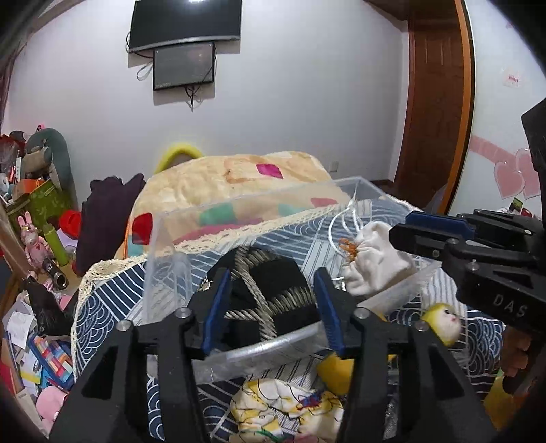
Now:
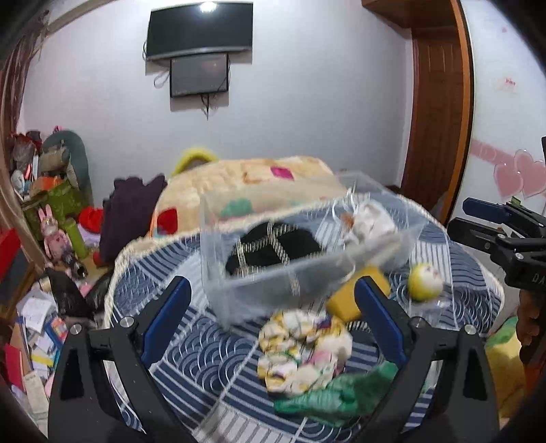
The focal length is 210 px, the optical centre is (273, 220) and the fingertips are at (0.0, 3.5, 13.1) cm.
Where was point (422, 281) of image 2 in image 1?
[440, 330]
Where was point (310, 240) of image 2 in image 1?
[296, 275]
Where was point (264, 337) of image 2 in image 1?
[236, 408]
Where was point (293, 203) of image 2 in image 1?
[281, 207]
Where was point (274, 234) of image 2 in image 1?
[248, 267]
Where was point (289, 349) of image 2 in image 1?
[267, 425]
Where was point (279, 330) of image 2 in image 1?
[255, 402]
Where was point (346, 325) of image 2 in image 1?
[339, 398]
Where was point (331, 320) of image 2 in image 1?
[321, 395]
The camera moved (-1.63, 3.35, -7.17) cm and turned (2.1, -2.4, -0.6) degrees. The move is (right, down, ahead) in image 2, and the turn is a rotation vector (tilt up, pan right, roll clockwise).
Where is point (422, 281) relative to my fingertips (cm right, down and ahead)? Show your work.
Same point in image 1: (440, 330)
Lens distortion: too large to triangulate
Depth ≈ 18.2 cm
Right of the camera ≈ 16.5 cm
Down from the camera ≈ 6.7 cm
Offset = (right, down, depth) − fingertips = (16.5, 6.7, 18.2) − (0.0, 3.5, 13.1) = (16.5, 3.2, 5.1) cm
Would closing now pinch that exact spot? no
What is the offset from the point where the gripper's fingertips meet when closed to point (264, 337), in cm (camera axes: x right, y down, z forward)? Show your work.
Same point in image 1: (236, 408)
Lens distortion: too large to triangulate
Depth ≈ 17.7 cm
Right of the camera ≈ -0.8 cm
Down from the camera ≈ 11.1 cm
Offset = (right, down, depth) − fingertips = (-0.8, 11.1, 17.7) − (0.0, 3.5, 13.1) = (-0.8, 7.6, 4.6) cm
Would closing now pinch that exact spot? no
